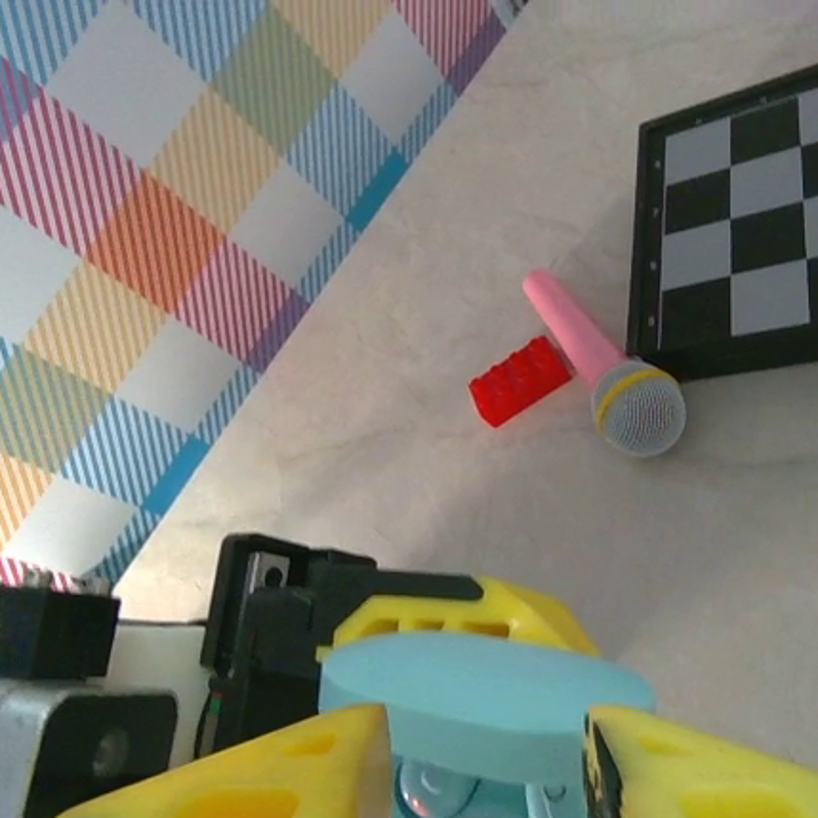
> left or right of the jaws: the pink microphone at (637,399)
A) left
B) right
B) right
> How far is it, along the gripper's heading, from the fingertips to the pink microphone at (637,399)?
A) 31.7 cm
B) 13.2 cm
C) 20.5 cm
A) 31.7 cm
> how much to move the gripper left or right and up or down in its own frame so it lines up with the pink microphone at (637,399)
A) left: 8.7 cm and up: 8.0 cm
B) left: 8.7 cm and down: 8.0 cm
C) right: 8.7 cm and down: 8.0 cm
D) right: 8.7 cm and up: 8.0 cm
C) right: 8.7 cm and down: 8.0 cm
